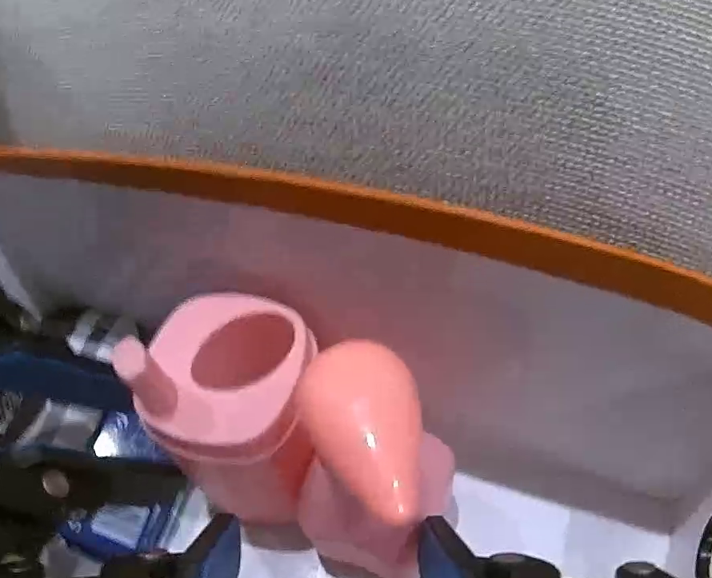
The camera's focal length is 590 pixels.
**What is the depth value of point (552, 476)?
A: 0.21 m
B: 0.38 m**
A

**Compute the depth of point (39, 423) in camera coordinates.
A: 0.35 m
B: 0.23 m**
B

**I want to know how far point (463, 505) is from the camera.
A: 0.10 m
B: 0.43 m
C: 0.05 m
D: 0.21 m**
D

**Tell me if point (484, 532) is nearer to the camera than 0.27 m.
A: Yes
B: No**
A

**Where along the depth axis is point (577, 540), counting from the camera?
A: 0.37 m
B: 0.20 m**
B

